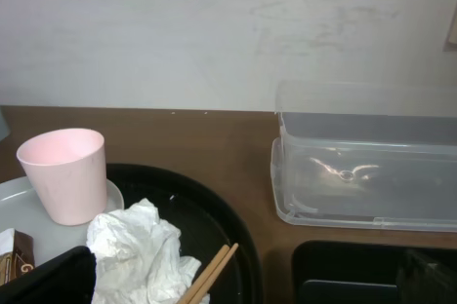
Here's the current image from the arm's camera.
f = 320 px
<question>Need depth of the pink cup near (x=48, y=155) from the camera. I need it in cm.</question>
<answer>33.1 centimeters</answer>
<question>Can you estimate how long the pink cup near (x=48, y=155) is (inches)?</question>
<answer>3.9 inches</answer>
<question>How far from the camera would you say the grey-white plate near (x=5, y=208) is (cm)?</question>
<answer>35.2 centimeters</answer>
